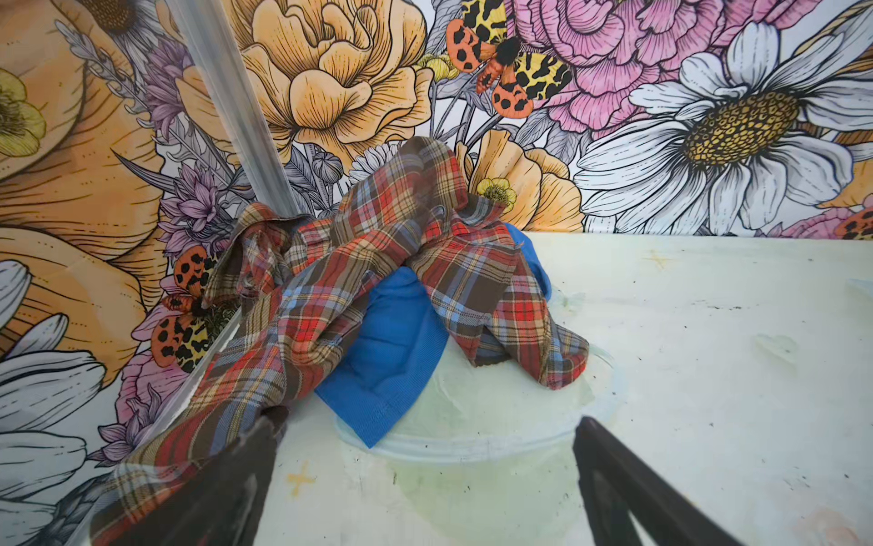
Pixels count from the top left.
How far off are the gripper fingertips from the plaid shirt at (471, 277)? (Unit: centimeters)
Answer: 22.5 centimetres
What is the distance between the camera and the blue cloth at (377, 381)? (Unit: centimeters)
Answer: 29.3 centimetres
How far is the blue cloth at (377, 381) laterally from where the fingertips are? (Unit: centimeters)
Answer: left by 4.4 centimetres
